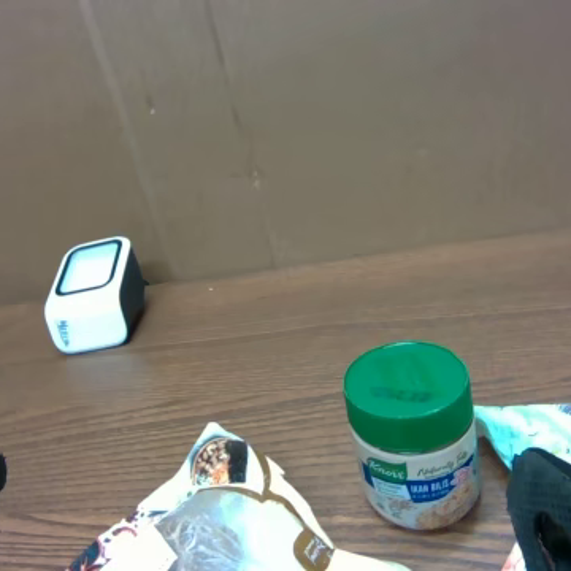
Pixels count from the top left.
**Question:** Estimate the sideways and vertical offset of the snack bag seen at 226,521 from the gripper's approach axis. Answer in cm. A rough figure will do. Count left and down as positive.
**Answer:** +2, +17

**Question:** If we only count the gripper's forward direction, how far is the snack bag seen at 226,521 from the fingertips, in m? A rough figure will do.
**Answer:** 0.13

